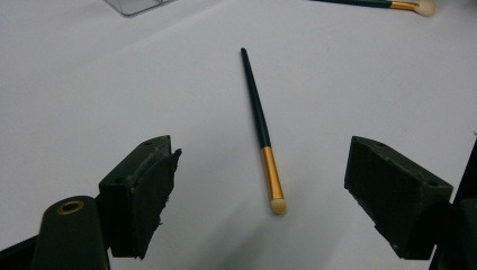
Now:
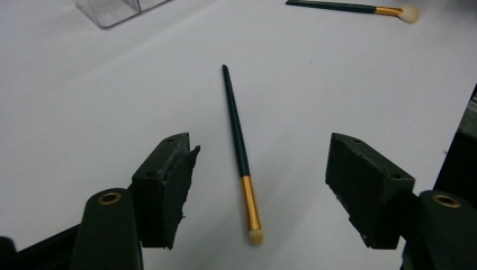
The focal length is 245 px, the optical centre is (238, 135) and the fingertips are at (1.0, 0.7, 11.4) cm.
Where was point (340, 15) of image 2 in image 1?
[355, 9]
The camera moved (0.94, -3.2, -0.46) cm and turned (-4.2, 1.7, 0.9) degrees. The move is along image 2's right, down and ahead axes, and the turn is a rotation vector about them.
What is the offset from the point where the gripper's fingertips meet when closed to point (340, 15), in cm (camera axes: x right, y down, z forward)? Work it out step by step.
Same point in image 1: (355, 9)
Lens distortion: small
Corrected for the turn = (355, 9) rotated by (4.2, -1.7, -0.9) degrees = (349, -15)
Parallax in y = -15 - 15 = -30 px
Pixels from centre = -15 - 135 = -150 px
Depth = (focal length * move down - pixels from centre * move ahead) / parallax = (245 * (-3.2) - (-150) * (-0.46)) / (-30) = (-784 - 69) / (-30) = -853 / (-30) = 28.4 cm
Right of the camera ≈ 11.9 cm
Down from the camera ≈ -14.1 cm
From the fingertips = (right, down, depth) - fingertips = (11.9, -14.1, 28.4) - (1.0, 0.7, 11.4) = (10.9, -14.8, 17.0) cm
If I closed now, would that point be between the fingertips? no
